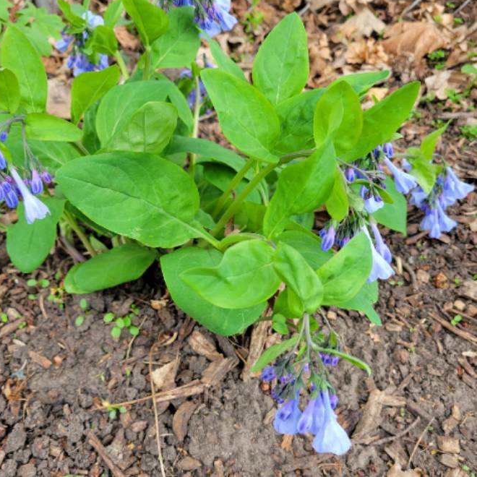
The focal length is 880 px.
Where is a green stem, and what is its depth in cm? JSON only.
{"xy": [195, 125], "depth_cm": 52.5}
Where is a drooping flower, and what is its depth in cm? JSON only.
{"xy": [330, 431], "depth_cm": 35.9}
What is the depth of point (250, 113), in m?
0.387
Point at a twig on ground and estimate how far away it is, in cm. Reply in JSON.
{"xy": [418, 442], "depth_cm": 44.1}
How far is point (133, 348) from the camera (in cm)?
46.7
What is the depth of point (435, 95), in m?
0.663
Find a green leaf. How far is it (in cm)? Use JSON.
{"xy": [134, 195], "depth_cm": 39.5}
